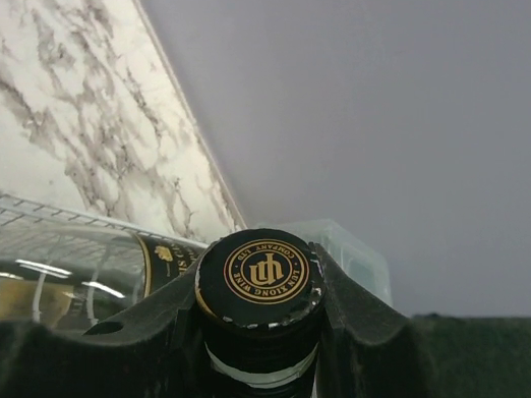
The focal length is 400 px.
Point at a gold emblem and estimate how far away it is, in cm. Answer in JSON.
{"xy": [267, 272], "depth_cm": 9.0}
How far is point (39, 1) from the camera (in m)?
0.450
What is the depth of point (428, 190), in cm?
54.9
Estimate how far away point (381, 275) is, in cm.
56.4
